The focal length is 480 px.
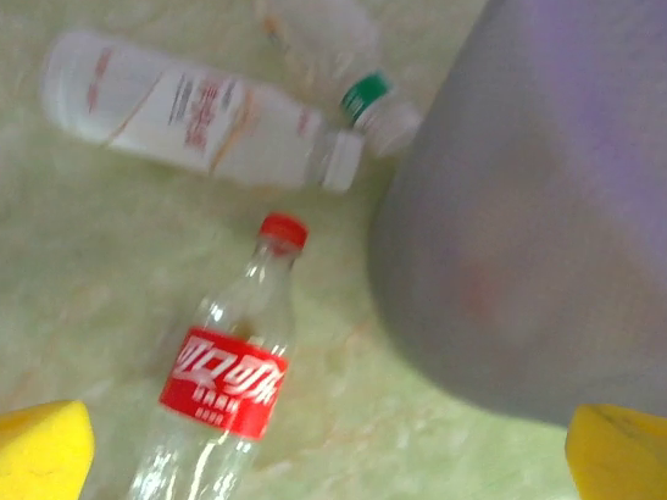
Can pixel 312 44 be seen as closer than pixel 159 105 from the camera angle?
No

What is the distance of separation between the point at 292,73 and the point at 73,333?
0.808ft

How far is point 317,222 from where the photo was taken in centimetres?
34.6

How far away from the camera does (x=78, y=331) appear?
0.30m

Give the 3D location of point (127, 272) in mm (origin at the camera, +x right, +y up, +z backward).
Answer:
(-137, -15, -315)

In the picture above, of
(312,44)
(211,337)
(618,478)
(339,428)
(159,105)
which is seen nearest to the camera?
(618,478)

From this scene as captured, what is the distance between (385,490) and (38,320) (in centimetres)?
24.4

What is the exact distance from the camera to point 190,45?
0.37 m

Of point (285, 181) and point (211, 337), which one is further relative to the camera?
point (285, 181)

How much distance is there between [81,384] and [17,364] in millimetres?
41

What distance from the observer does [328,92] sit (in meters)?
0.35

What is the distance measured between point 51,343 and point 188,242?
105 millimetres

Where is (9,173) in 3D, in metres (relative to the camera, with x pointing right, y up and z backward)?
(-0.222, 0.052, -0.319)

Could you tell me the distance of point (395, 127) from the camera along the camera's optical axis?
0.34 metres

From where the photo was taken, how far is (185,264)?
0.32 meters

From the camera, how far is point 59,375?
11.43 inches

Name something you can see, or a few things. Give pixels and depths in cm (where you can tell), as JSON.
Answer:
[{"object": "white bottle", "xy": [196, 112], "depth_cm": 28.5}, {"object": "bin wall", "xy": [566, 200]}, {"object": "clear red-labelled bottle", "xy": [224, 382]}]

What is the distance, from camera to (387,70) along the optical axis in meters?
0.39
